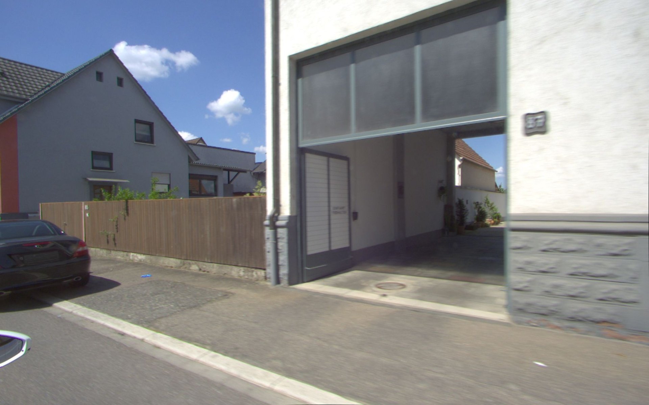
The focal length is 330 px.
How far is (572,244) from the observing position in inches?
144

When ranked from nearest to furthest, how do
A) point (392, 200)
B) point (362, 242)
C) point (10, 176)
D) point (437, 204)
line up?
point (362, 242) < point (392, 200) < point (437, 204) < point (10, 176)

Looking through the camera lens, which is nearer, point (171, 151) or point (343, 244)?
point (343, 244)

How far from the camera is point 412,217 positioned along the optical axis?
11.0m

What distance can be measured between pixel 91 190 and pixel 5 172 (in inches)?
134

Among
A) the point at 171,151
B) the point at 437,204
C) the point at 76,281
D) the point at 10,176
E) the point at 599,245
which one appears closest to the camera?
the point at 599,245

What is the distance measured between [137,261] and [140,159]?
13020mm

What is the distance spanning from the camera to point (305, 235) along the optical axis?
6.23 metres

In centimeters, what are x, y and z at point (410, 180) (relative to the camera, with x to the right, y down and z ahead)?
(278, -90, 1081)

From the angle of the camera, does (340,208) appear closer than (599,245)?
No

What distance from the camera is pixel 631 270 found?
3393 mm

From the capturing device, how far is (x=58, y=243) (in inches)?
220

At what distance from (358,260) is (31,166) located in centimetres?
1668

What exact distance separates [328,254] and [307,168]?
5.85ft

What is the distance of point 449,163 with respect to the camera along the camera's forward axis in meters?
13.7

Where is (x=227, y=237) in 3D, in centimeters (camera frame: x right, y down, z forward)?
(-204, 59, 697)

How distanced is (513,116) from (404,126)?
1.47m

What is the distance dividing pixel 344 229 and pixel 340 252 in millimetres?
518

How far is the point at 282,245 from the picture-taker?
19.6 ft

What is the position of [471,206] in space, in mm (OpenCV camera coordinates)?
(7536, -119, 17113)

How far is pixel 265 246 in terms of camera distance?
20.9ft

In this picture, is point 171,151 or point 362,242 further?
point 171,151

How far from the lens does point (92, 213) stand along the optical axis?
10.3 meters
